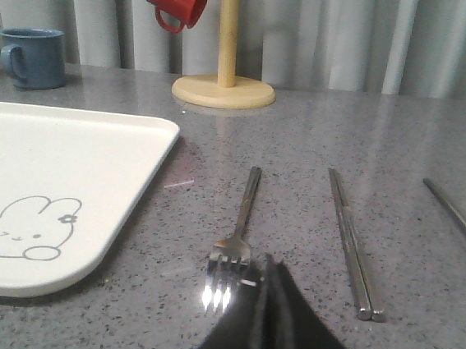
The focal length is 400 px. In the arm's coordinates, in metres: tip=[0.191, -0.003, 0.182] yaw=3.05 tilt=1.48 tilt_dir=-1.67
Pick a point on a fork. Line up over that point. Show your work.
Fork: at (228, 259)
Going straight down, the gripper lands: below the image
Offset right in the image: about -0.021 m
Offset up in the image: about 0.106 m
Image right, in the arm's axes = (cos(yaw), sin(yaw)) = (cos(3.05), sin(3.05)) = (-0.996, 0.091)
Image up, in the arm's axes = (-sin(yaw), cos(yaw)) = (-0.091, -0.996)
Move = offset right * image right + offset up * image up = -0.021 * (-0.996, 0.091) + 0.106 * (-0.091, -0.996) = (0.011, -0.107) m
Target = tip + move = (0.191, -0.003) + (0.011, -0.107) = (0.202, -0.110) m
Distance to move = sqrt(0.011^2 + (-0.107)^2) = 0.108 m
Already lined up (within 0.02 m)? 0.108 >= 0.02, so no
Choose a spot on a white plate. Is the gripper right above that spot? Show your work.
White plate: at (77, 167)
Going straight down, the gripper lands: below the image
Offset right in the image: about -0.155 m
Offset up in the image: about 0.221 m
Image right, in the arm's axes = (cos(yaw), sin(yaw)) = (cos(3.05), sin(3.05)) = (-0.996, 0.091)
Image up, in the arm's axes = (-sin(yaw), cos(yaw)) = (-0.091, -0.996)
Move = offset right * image right + offset up * image up = -0.155 * (-0.996, 0.091) + 0.221 * (-0.091, -0.996) = (0.134, -0.234) m
Target = tip + move = (0.191, -0.003) + (0.134, -0.234) = (0.325, -0.237) m
Distance to move = sqrt(0.134^2 + (-0.234)^2) = 0.270 m
Lined up (within 0.02 m)? 0.270 >= 0.02, so no
